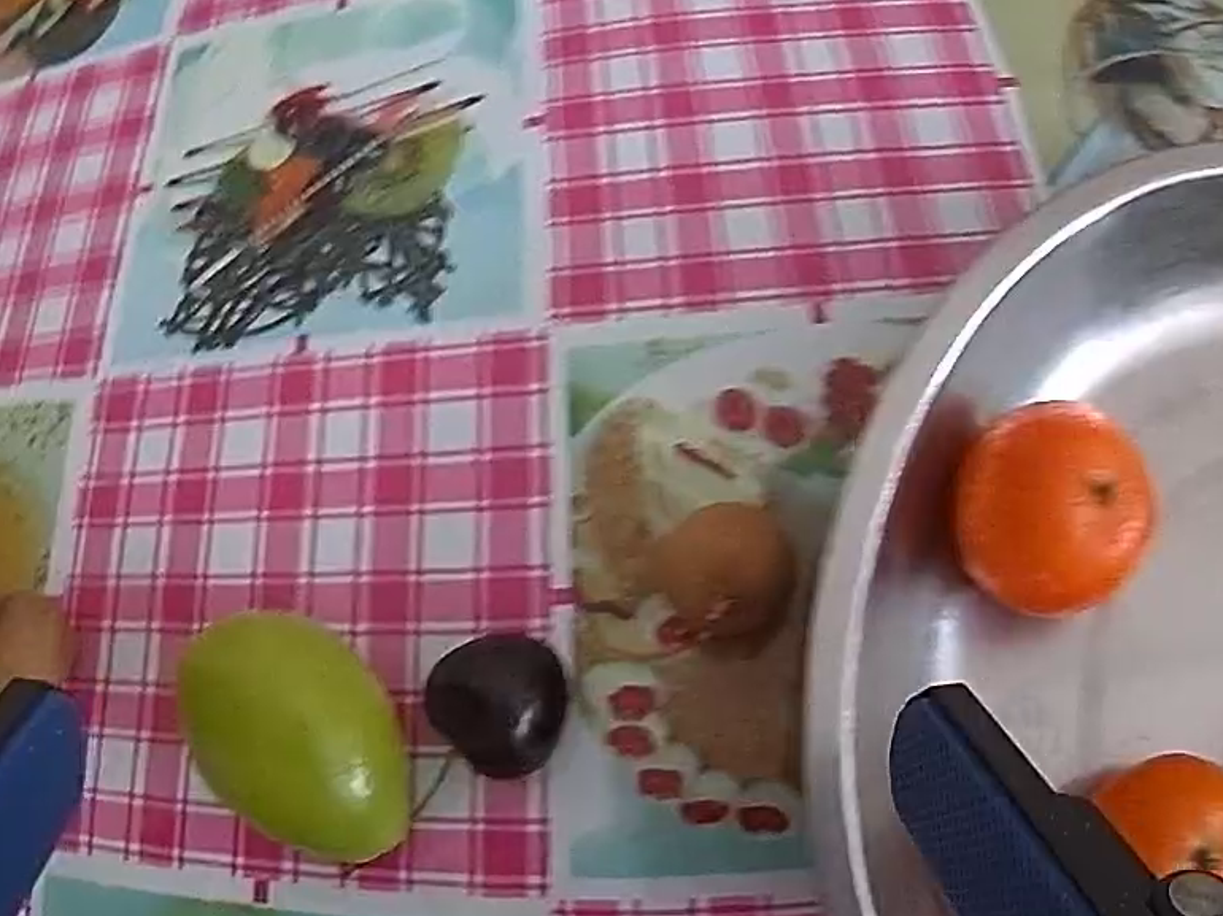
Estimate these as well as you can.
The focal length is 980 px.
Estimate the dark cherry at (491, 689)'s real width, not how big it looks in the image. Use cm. 2.7 centimeters
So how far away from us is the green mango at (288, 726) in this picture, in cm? 16.7 centimeters
